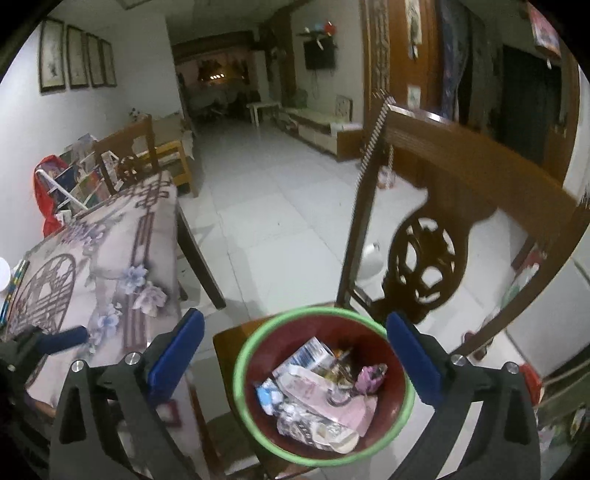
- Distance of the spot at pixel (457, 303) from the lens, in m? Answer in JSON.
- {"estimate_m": 1.012}
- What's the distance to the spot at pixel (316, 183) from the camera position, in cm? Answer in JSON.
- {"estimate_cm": 201.8}
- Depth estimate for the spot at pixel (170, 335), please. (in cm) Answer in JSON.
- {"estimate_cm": 8.2}
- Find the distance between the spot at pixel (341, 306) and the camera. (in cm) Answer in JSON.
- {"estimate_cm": 64.5}
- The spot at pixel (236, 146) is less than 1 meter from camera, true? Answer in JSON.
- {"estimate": false}
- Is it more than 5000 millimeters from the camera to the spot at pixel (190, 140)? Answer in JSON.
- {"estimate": false}
